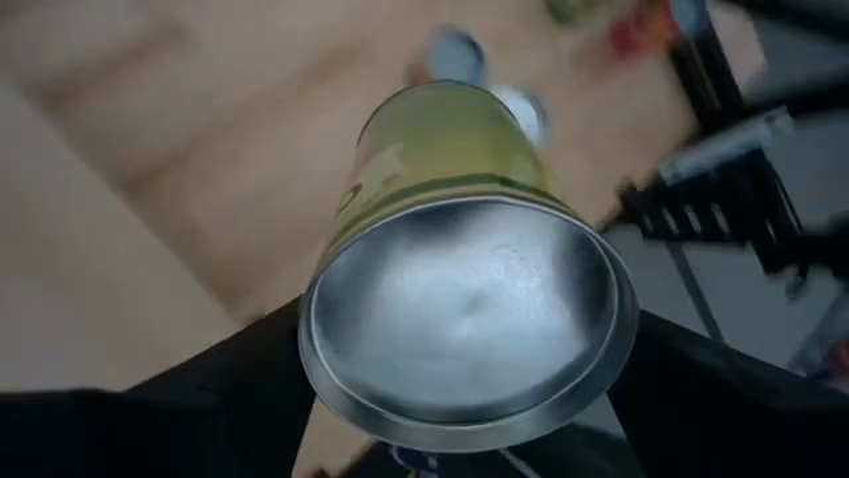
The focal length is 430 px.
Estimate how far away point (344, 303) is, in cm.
9.0
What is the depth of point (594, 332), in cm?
9.4
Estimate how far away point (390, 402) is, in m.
0.098
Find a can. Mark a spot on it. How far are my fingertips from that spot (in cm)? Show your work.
Where the fingertips would meet: at (467, 318), depth ≈ 11.0 cm
Can: at (470, 310), depth ≈ 9.2 cm
Forward = object depth - fingertip depth = 9.2 - 11.0 = -1.8 cm
Right of the fingertips ≈ -0.1 cm
Down from the fingertips ≈ -0.5 cm
Distance = √(forward² + right² + down²) = √((-1.8)² + (-0.1)² + (-0.5)²) = 1.9 cm
